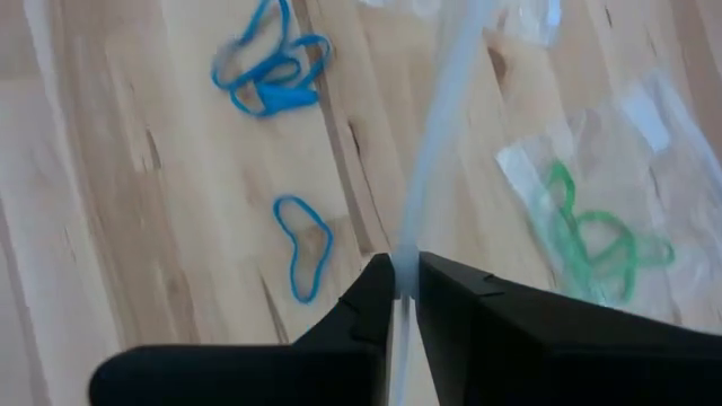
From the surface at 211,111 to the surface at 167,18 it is 72 mm.
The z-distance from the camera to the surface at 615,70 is 276 mm.
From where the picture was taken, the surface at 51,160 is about 242 mm away.
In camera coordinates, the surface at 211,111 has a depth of 251 mm.
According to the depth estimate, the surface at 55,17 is 247 mm from the camera.
